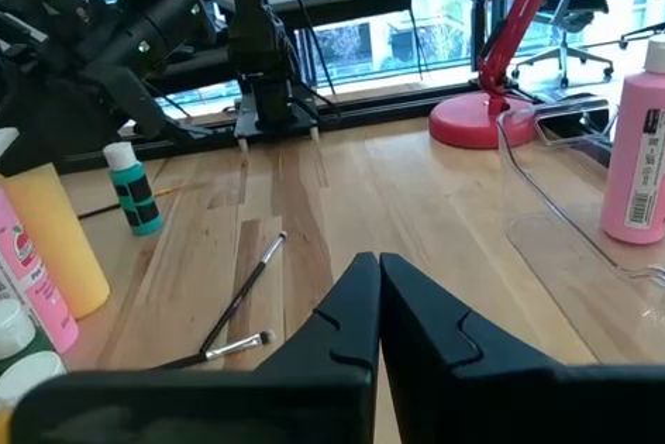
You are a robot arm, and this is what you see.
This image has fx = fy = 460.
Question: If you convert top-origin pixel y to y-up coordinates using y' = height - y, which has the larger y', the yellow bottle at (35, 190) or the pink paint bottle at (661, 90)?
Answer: the pink paint bottle

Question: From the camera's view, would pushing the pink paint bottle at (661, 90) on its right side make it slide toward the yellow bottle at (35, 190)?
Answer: yes

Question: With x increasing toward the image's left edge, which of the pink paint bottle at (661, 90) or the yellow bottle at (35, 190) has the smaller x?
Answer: the pink paint bottle

